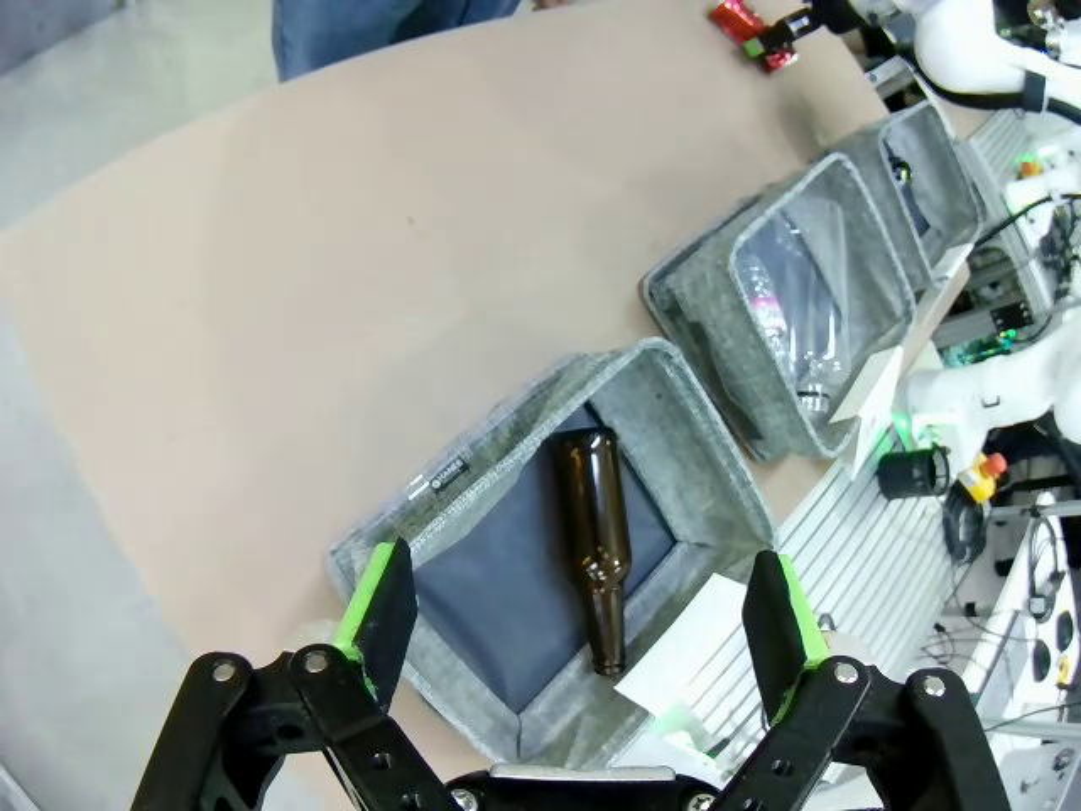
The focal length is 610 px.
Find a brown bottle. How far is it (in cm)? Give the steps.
Position in the image: (586, 455)
Edge pixels: (568, 556), (630, 548)
Span in the image = √((630 − 568)² + (556 − 548)²) = 63 px
True span ≈ 4.9 cm
Distance = focal length × true span / span in the image = 610 × 4.9 / 63 = 47.4 cm
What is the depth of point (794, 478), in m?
0.628
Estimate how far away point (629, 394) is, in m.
0.496
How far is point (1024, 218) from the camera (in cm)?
136.9
